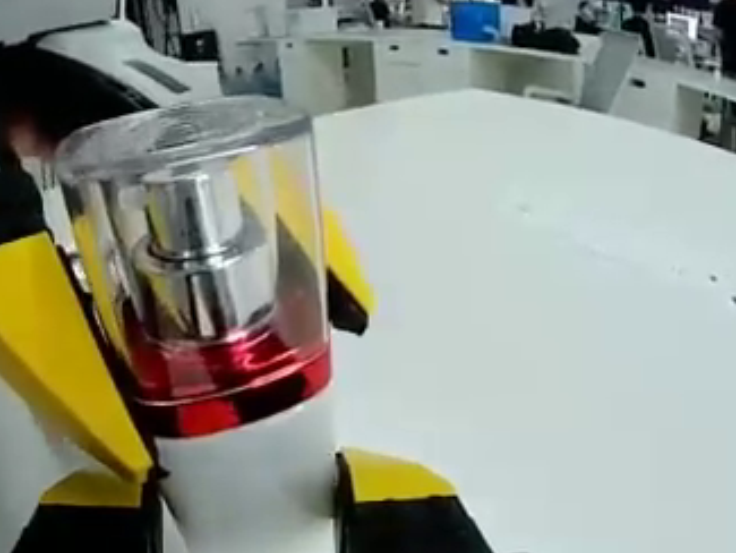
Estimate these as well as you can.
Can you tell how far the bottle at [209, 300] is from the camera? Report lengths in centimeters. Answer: Approx. 7.1 cm
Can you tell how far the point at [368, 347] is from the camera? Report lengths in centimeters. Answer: Approx. 28.4 cm
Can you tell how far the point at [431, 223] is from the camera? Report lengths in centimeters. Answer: Approx. 43.2 cm
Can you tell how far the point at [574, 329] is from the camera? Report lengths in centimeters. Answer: Approx. 29.3 cm
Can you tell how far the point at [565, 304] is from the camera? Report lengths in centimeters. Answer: Approx. 31.6 cm
